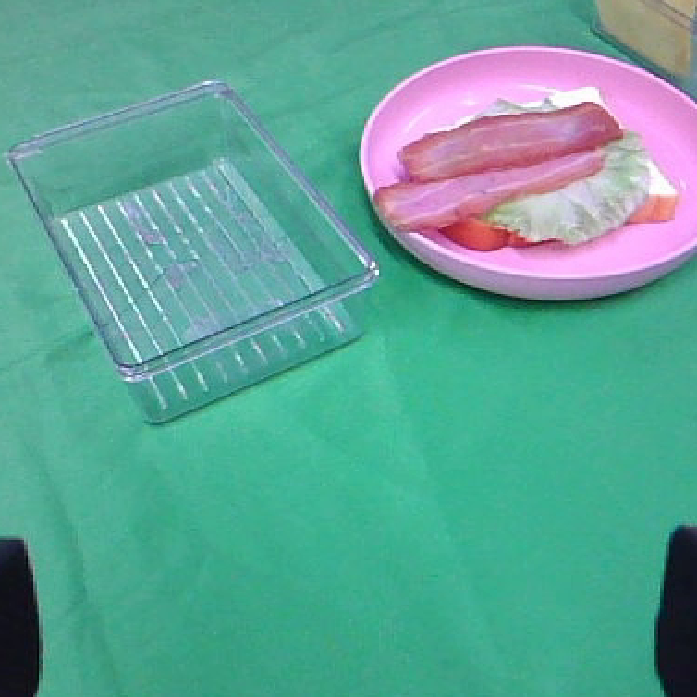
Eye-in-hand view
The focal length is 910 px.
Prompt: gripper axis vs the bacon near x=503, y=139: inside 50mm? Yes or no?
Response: no

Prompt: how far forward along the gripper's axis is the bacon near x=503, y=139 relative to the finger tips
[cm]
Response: About 43cm, forward only.

